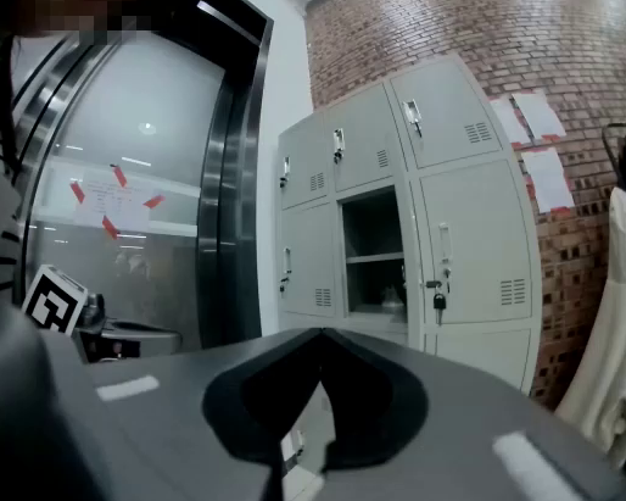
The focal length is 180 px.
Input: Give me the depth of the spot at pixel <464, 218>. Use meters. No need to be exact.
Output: 0.39 m.
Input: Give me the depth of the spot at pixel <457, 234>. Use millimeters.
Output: 398 mm.
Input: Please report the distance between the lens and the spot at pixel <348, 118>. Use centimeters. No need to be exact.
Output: 61 cm.
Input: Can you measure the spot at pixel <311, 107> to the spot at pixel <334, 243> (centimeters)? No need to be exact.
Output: 124 cm.
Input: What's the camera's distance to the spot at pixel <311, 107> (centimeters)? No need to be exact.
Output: 121 cm.
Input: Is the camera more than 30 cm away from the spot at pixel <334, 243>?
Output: Yes.
